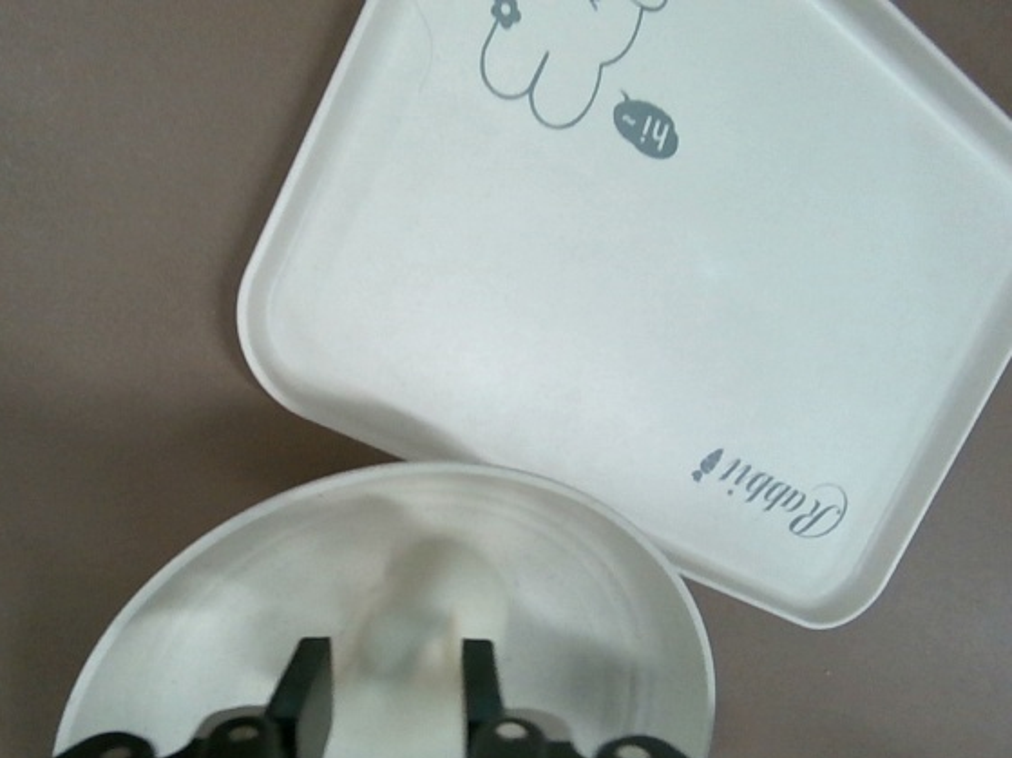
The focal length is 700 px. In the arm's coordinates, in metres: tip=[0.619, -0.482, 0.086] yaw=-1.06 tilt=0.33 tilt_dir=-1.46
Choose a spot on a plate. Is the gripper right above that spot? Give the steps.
Plate: at (399, 561)
Spot straight below the gripper: (353, 614)
Gap right in the picture ≈ 0.015 m
Gap up in the picture ≈ 0.016 m
Picture right, in the arm's axes = (cos(yaw), sin(yaw)) = (cos(-1.06), sin(-1.06)) = (0.489, -0.872)
Picture up, in the arm's axes = (-sin(yaw), cos(yaw)) = (0.872, 0.489)
Move = gap right · picture right + gap up · picture up = 0.015 · (0.489, -0.872) + 0.016 · (0.872, 0.489) = (0.021, -0.005) m
Target = tip + move = (0.619, -0.482) + (0.021, -0.005) = (0.640, -0.487) m
Length of the move = √(0.021² + (-0.005)²) = 0.022 m
Lined up (within 0.02 m)? 0.022 ≥ 0.02, so no
